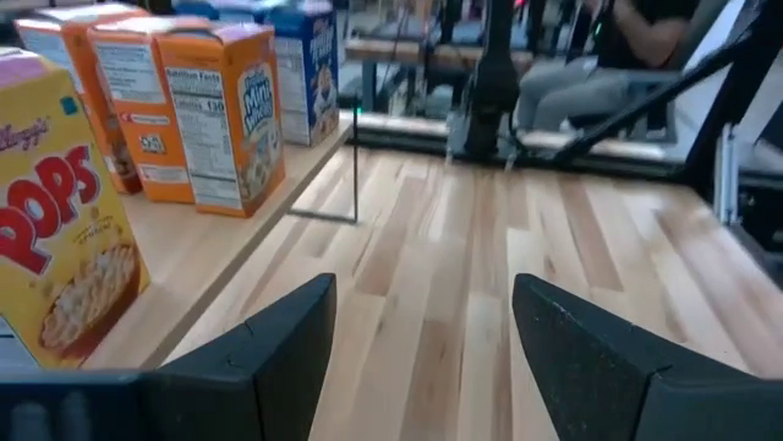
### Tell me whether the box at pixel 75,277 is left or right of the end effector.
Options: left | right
left

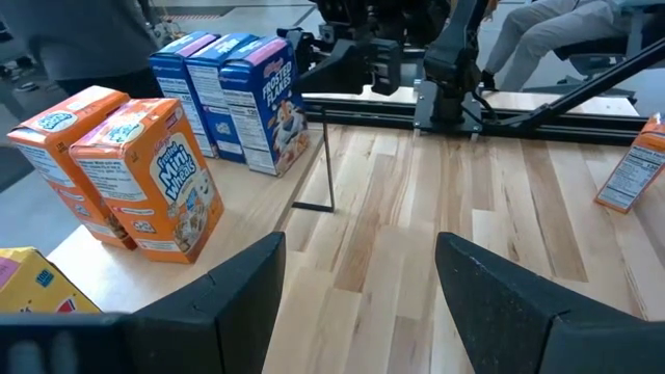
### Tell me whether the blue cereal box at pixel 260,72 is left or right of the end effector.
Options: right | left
left

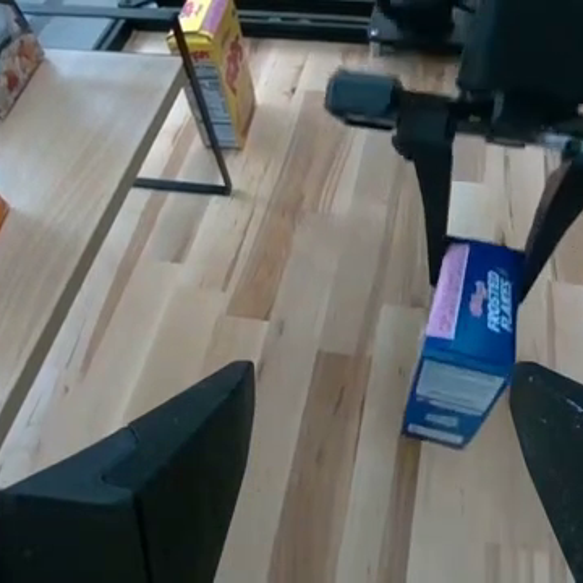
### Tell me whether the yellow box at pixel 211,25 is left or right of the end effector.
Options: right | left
left

